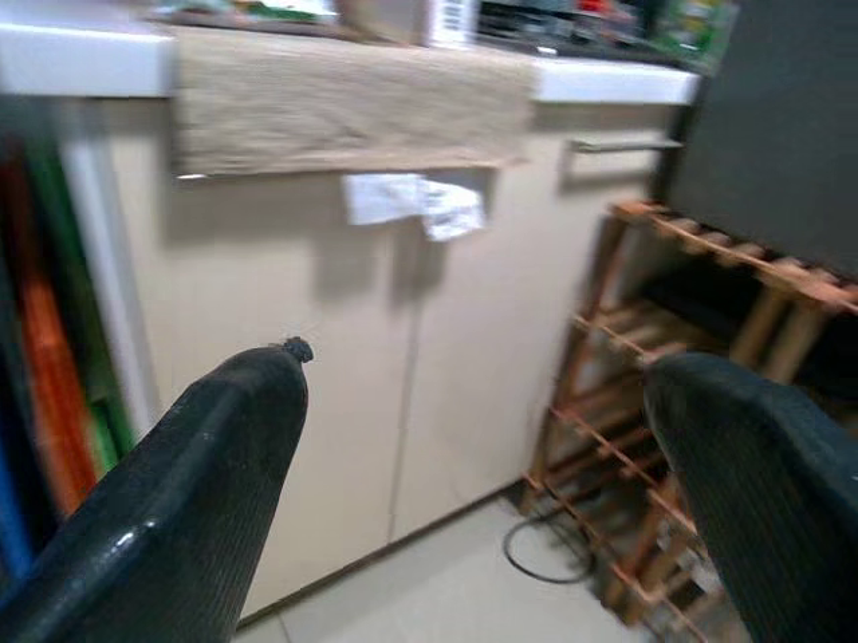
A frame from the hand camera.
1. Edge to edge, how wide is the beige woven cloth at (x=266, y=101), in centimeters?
9.5 centimeters
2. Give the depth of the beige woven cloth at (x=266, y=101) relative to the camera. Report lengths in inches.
15.4 inches
